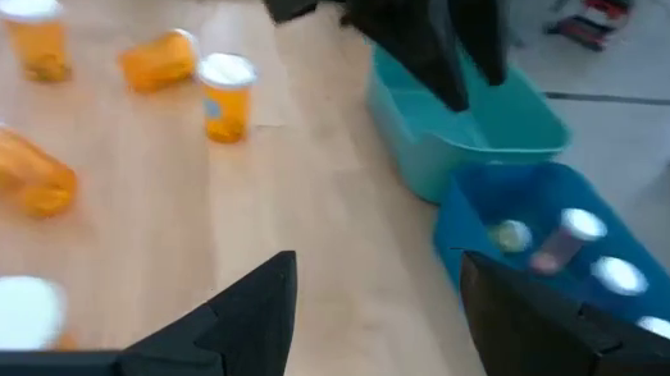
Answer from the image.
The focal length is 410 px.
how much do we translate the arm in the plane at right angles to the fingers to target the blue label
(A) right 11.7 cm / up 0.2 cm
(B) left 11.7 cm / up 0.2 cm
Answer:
(B) left 11.7 cm / up 0.2 cm
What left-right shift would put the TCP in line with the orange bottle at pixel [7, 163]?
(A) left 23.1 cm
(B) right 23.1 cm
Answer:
(A) left 23.1 cm
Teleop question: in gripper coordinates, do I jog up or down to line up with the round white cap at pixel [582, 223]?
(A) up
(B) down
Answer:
(B) down
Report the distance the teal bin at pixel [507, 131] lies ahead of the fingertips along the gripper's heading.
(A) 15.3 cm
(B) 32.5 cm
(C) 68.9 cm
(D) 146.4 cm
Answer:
(B) 32.5 cm
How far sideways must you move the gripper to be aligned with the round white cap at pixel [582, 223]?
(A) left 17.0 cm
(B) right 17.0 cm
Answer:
(B) right 17.0 cm
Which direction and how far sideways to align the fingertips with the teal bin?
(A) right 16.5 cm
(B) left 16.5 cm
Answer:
(A) right 16.5 cm
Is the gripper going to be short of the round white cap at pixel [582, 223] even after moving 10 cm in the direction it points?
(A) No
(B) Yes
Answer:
(B) Yes
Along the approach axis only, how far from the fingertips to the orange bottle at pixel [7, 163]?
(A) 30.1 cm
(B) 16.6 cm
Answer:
(B) 16.6 cm
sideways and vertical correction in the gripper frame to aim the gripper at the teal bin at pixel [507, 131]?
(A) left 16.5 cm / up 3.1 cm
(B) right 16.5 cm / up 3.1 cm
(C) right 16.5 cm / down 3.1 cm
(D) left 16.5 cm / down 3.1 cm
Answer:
(C) right 16.5 cm / down 3.1 cm
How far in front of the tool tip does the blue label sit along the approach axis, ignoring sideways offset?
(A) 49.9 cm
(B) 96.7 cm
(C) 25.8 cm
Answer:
(C) 25.8 cm
